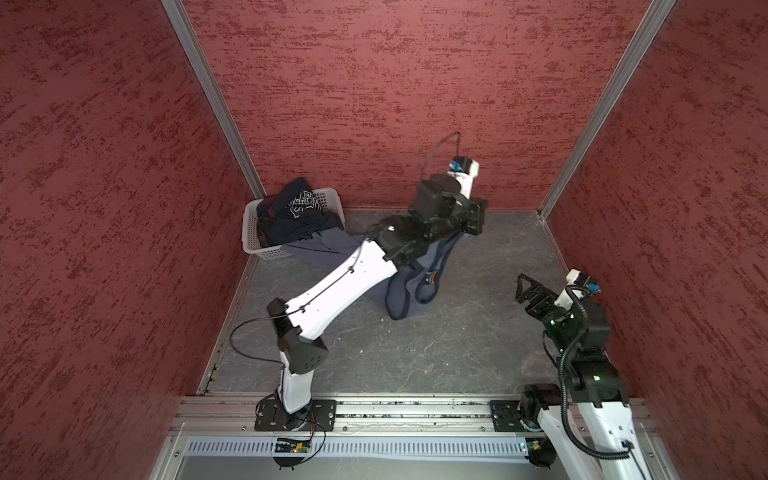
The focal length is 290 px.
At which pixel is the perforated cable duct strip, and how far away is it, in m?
(196, 447), 0.708 m
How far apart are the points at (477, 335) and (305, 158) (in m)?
0.85
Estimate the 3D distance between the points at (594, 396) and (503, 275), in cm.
57.8
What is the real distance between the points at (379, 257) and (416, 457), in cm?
55.9
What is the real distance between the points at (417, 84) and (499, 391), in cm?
91.5
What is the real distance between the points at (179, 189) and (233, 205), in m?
0.26
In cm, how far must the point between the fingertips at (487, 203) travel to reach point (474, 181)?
10.3
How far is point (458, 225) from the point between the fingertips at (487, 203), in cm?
13.7
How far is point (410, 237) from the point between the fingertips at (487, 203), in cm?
26.1
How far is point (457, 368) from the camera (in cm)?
83.6
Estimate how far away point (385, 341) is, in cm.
88.0
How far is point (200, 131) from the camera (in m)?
0.84
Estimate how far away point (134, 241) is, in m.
0.63
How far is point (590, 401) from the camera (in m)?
0.49
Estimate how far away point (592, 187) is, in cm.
99.2
